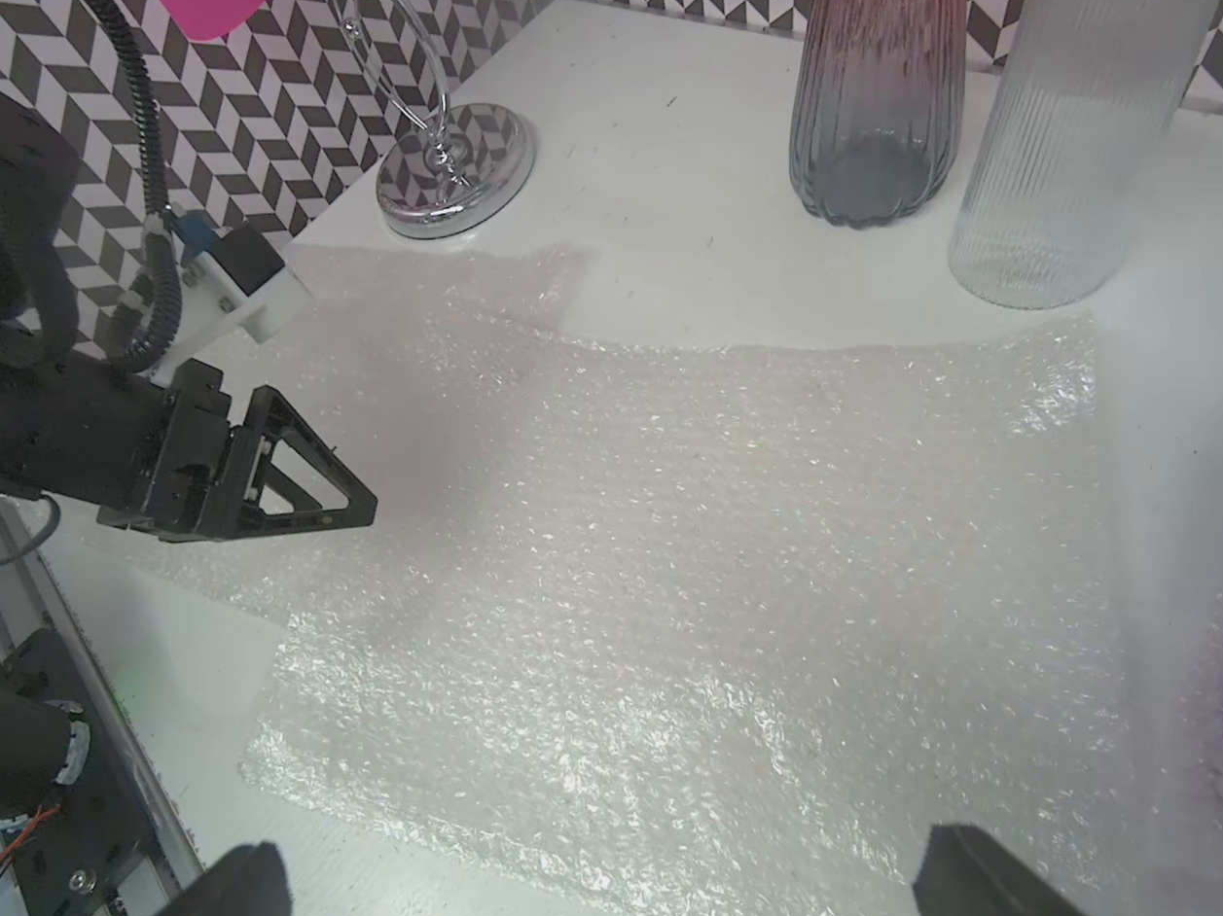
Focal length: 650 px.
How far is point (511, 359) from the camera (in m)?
0.45
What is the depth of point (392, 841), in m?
0.32
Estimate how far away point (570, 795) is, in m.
0.31
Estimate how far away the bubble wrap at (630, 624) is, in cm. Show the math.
True size: about 51.0 cm
Edge pixels: (176, 578), (1117, 675)
Size in the image = sqrt((1117 - 176)^2 + (675 - 578)^2) = 946 px
Depth = focal length * true size / size in the image = 650 * 51.0 / 946 = 35.0 cm
